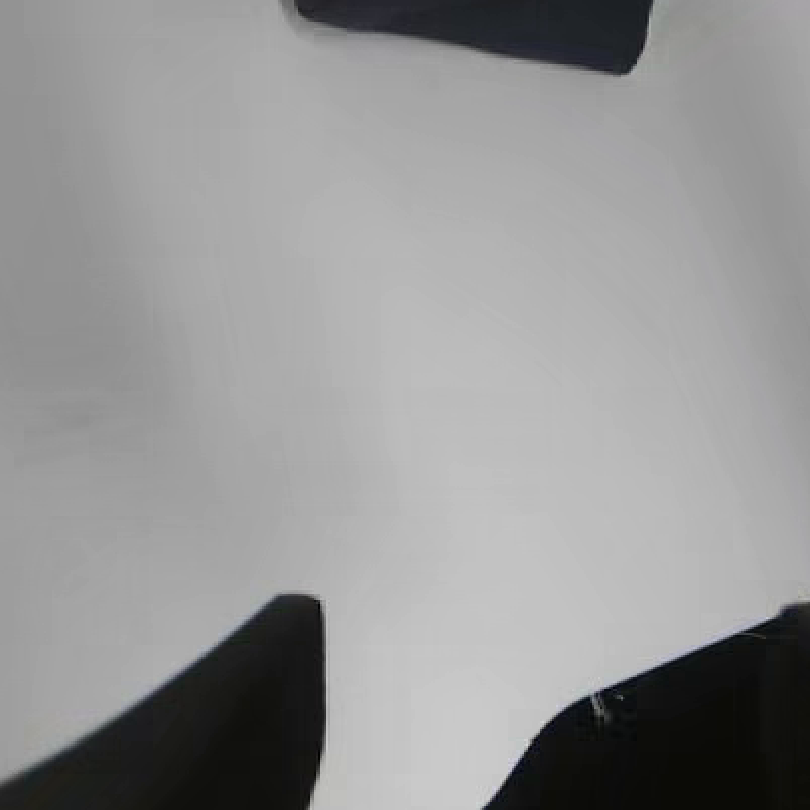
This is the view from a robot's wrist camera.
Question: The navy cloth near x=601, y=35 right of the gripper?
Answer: yes

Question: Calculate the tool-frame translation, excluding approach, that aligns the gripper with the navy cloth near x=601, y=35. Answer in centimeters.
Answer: right 1.9; up 8.4

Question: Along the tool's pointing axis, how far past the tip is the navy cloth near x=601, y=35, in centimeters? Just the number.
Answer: 31.4

